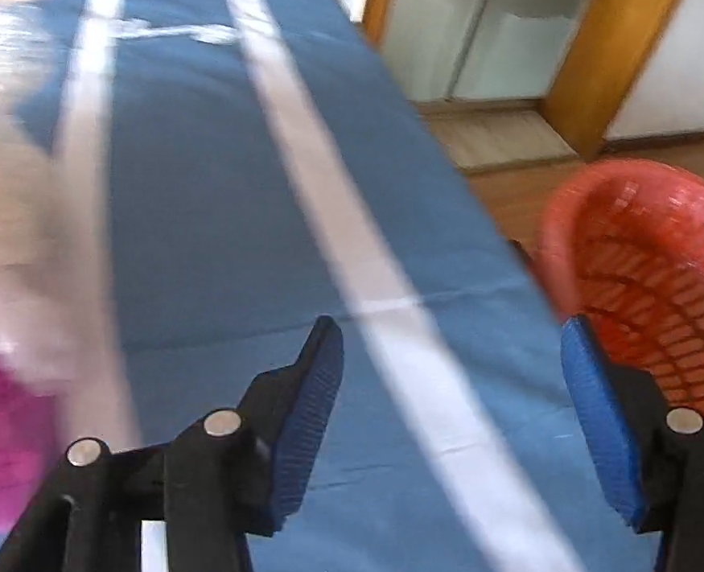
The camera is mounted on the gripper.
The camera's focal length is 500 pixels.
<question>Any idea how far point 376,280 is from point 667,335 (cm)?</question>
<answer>approx. 36.4 centimeters</answer>
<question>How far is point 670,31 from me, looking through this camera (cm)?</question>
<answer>approx. 118.0 centimeters</answer>
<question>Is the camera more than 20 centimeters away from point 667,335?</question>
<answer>yes</answer>
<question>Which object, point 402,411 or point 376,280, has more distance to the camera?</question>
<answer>point 376,280</answer>
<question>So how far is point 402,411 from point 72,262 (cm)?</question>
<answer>approx. 15.7 centimeters</answer>
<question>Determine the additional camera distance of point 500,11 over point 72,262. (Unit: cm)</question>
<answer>approx. 109.4 centimeters</answer>
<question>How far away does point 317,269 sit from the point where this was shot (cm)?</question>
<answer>approx. 22.2 centimeters</answer>
